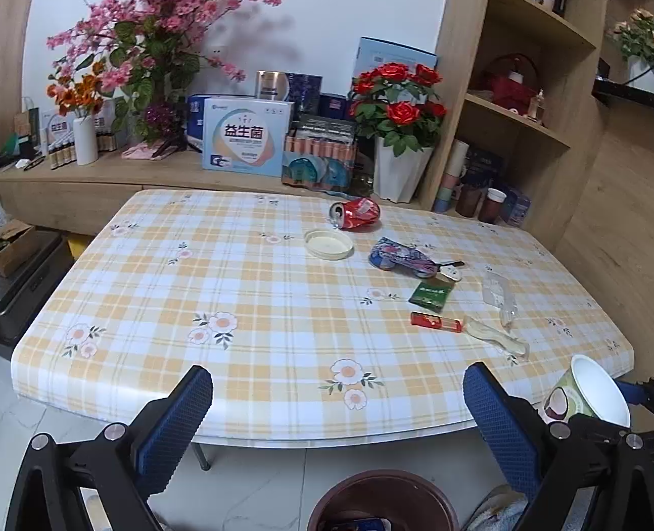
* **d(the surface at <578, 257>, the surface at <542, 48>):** 82.5 centimeters.
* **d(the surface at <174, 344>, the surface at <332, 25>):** 113.2 centimeters.
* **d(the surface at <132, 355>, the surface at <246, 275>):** 22.1 centimeters.
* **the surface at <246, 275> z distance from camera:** 48.0 centimeters.
